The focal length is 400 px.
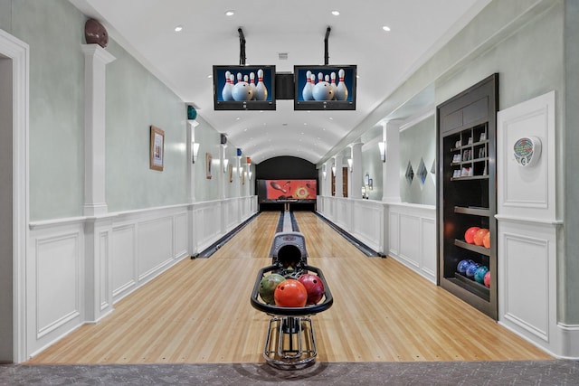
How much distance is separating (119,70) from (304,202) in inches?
810

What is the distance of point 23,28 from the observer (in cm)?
314

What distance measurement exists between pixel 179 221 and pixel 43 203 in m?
4.10

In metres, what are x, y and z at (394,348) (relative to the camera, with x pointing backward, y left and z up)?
(-3.41, -0.89, -1.32)

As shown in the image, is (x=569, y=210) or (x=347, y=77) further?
(x=347, y=77)

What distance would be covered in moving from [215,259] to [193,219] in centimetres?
95

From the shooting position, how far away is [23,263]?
10.2ft

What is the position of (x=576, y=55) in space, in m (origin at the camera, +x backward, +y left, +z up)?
(-3.05, -2.18, 1.04)

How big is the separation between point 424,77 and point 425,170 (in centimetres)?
507

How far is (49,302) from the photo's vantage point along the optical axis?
3471 mm

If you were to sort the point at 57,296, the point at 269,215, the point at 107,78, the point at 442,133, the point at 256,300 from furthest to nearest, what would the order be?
the point at 269,215 → the point at 442,133 → the point at 107,78 → the point at 57,296 → the point at 256,300

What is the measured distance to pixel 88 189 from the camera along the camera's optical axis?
159 inches

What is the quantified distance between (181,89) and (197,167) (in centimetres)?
210

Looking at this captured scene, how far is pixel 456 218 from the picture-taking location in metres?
5.27

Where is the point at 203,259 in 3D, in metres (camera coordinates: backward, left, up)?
(-7.84, 1.68, -1.30)

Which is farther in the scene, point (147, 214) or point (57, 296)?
point (147, 214)

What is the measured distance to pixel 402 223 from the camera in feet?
24.1

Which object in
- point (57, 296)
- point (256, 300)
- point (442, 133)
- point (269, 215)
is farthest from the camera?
point (269, 215)

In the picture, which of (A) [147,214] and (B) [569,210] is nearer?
(B) [569,210]

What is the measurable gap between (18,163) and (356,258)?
20.0ft

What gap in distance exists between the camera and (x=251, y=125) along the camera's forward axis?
40.3 feet

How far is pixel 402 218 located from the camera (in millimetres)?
7359

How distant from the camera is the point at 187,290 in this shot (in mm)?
5406
